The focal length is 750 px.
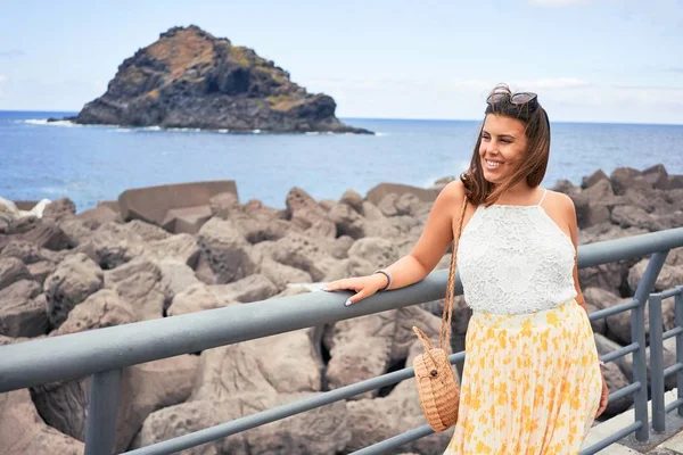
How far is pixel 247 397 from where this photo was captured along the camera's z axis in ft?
13.2

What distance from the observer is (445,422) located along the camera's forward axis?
177 cm

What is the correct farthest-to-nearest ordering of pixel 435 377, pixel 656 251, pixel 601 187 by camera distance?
pixel 601 187
pixel 656 251
pixel 435 377

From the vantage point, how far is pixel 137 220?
1159 cm

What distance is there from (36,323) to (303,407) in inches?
180

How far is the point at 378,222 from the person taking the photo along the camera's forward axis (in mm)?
11109

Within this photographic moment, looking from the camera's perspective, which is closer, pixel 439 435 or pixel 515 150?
pixel 515 150

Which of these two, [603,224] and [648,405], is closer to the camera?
[648,405]

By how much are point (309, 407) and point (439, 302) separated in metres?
4.59

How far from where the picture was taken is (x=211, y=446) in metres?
3.49

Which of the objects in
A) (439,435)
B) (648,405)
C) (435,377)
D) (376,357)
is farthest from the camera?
(376,357)

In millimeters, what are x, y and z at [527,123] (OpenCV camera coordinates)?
(430, -241, 1737)

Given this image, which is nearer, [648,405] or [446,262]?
[648,405]

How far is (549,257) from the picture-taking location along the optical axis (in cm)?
175

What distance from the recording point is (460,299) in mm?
5770

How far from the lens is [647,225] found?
1076 cm

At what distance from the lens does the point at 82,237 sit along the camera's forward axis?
32.1ft

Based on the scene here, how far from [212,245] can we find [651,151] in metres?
64.5

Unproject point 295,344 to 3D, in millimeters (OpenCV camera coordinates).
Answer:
(-292, 739, 4758)

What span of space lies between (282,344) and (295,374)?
33cm

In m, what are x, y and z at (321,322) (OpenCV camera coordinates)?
(-0.04, 0.21, 1.65)

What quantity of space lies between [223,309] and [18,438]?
267 centimetres

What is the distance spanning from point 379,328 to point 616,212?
7.03 m
